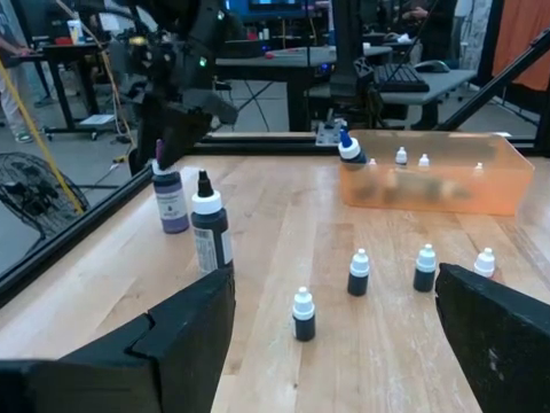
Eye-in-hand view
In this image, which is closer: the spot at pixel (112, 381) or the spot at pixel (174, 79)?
The spot at pixel (112, 381)
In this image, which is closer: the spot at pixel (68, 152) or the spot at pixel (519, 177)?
The spot at pixel (519, 177)
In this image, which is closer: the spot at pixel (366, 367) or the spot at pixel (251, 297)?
The spot at pixel (366, 367)
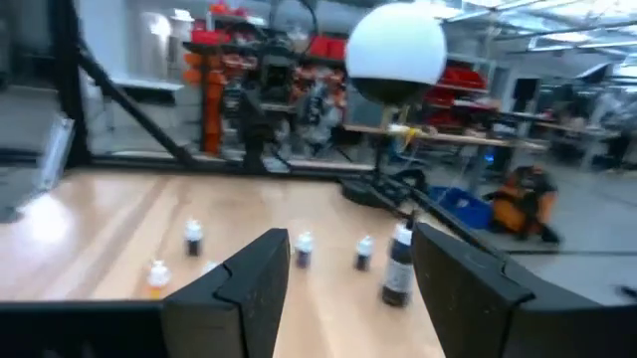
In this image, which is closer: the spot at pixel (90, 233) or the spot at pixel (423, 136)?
The spot at pixel (90, 233)
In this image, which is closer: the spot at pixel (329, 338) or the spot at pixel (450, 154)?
The spot at pixel (329, 338)
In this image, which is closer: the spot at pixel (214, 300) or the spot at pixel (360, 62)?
The spot at pixel (214, 300)
